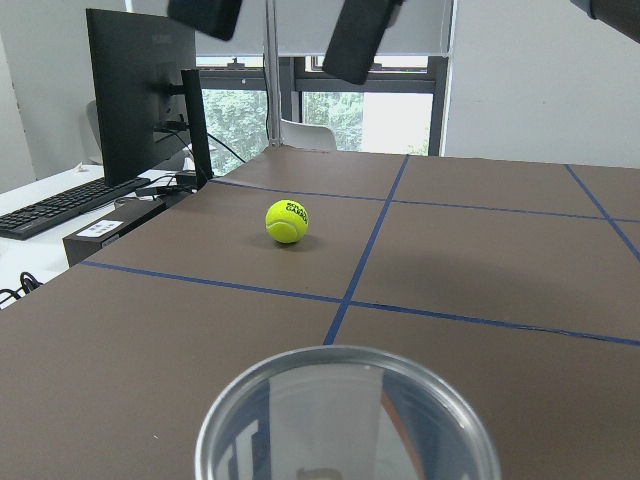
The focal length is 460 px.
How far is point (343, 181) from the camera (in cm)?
104.4
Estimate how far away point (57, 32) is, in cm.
204.5
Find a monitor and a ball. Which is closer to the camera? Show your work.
Monitor: at (150, 107), depth: about 100.2 cm
Ball: at (287, 219), depth: about 71.1 cm
Depths: 71.1 < 100.2
Closer to the camera: ball
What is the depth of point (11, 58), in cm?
186.4
